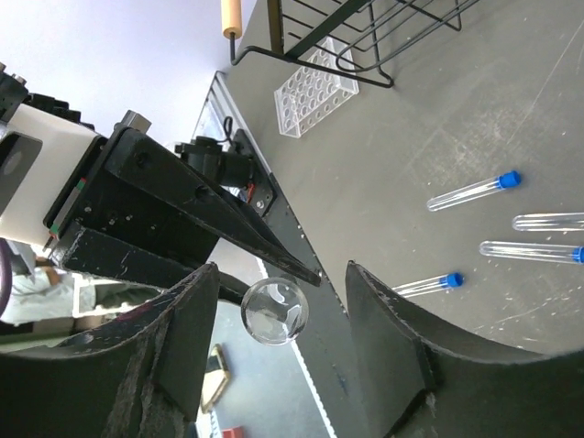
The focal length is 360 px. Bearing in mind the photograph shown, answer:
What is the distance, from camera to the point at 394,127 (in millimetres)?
415

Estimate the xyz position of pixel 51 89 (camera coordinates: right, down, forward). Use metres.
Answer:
(-0.488, -0.263, 0.722)

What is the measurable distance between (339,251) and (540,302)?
23.8 cm

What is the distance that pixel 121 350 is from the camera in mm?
65

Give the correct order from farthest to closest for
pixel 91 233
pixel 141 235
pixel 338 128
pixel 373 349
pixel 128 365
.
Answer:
pixel 338 128
pixel 141 235
pixel 91 233
pixel 373 349
pixel 128 365

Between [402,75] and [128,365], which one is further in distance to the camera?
[402,75]

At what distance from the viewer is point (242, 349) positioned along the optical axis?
671mm

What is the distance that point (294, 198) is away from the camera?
22.28 inches

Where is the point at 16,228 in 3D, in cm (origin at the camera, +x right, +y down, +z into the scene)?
(-12.2, 0.4, 15.7)

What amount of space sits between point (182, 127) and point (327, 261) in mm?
592

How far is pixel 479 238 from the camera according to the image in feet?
1.08

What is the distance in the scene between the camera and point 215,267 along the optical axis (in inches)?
5.50

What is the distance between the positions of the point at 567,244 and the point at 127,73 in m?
0.81

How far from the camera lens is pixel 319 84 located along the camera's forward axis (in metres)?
0.49

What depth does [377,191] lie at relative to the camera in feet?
1.42

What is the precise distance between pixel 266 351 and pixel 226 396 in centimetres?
19.4

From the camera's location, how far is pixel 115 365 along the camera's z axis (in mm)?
59

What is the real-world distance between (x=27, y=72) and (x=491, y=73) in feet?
2.60

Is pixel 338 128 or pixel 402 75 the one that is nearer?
pixel 402 75

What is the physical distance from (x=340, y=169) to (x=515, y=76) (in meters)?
0.23

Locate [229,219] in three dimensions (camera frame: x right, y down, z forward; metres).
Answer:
(-0.032, 0.000, 0.185)

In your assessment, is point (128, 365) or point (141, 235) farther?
point (141, 235)

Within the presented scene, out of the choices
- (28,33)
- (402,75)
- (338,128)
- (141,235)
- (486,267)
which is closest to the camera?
(141,235)
